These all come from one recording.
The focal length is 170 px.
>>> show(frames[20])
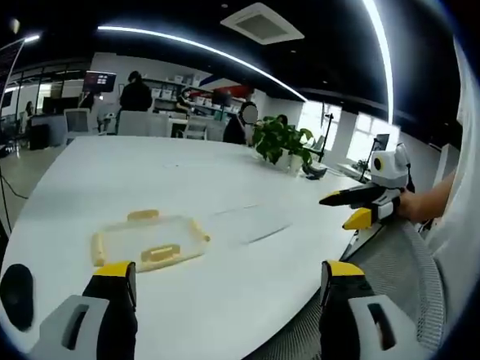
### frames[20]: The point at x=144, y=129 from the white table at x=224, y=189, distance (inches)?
47.6 inches

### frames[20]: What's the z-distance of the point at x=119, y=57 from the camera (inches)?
111.1 inches

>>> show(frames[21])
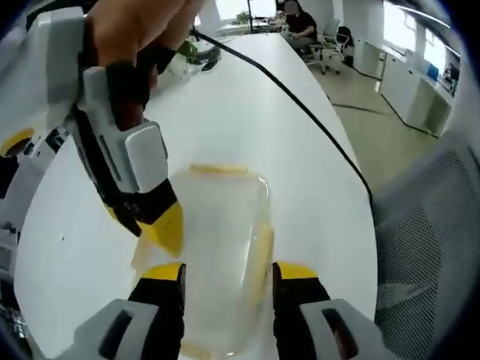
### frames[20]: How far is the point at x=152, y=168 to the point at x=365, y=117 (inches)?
219.3 inches

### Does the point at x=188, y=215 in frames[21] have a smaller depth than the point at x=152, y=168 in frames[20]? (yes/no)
yes

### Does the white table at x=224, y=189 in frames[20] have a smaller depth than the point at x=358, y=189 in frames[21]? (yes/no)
no

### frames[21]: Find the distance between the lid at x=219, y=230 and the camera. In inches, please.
8.4 inches

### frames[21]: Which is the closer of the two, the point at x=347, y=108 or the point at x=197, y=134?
the point at x=197, y=134

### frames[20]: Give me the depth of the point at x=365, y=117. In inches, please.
152.8 inches

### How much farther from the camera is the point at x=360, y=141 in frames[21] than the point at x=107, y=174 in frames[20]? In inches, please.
34.6 inches

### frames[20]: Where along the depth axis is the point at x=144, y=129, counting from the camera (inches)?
51.7 inches

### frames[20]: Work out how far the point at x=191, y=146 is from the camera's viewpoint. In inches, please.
39.0 inches

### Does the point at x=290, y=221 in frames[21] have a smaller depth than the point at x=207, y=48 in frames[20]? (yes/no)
yes

